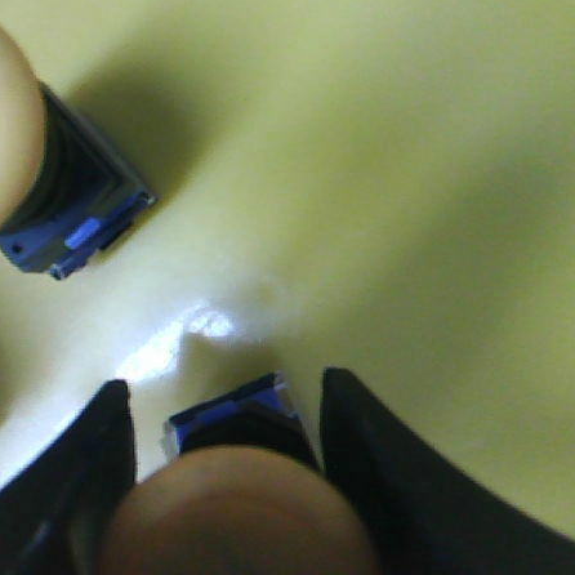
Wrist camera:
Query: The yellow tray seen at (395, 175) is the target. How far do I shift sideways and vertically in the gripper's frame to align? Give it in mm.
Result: Right 44 millimetres and up 31 millimetres
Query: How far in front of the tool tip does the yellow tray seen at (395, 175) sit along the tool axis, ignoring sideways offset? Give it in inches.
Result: 2.5 inches
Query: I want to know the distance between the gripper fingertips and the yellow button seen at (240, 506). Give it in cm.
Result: 3.8 centimetres
